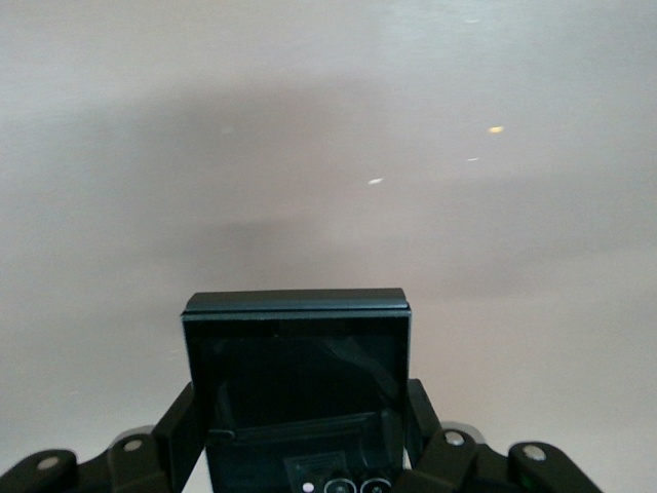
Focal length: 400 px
depth of the point at 88,184
In millimetres, please. A rough figure will do.
about 259 millimetres

What's the distance from my viewpoint to the point at 319,299? In millimetres, please. A rough figure will do.
about 130 millimetres

how far away is the point at 332,455 from the camera in this shot
In millimetres, please. A rough figure will do.
about 141 millimetres

Compute the depth of the point at 58,361 in camera coordinates. In millimetres, please. A rough figure will do.
about 319 millimetres

How do the point at 295,468 and the point at 436,38 compare, which is closer to the camera?
the point at 295,468

How far is the point at 337,477 from me, looking through this camera? In millimetres, please. A rough figure will do.
about 143 millimetres

The point at 295,468 to the point at 332,455, how far? In millimetres, please. A rough figure will do.
about 14 millimetres

